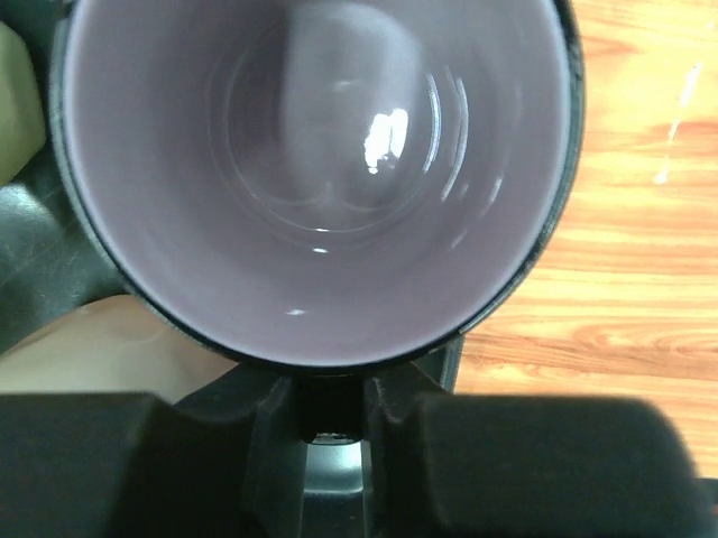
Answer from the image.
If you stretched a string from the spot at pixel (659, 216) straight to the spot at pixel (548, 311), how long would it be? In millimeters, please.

56 mm.

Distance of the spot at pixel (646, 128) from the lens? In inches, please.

6.3 in.

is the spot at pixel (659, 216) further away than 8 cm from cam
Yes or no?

Yes.

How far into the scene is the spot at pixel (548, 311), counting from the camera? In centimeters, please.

18.4 cm.

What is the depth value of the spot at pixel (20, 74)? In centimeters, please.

12.8 cm.

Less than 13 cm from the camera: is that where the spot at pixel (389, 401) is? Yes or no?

Yes.

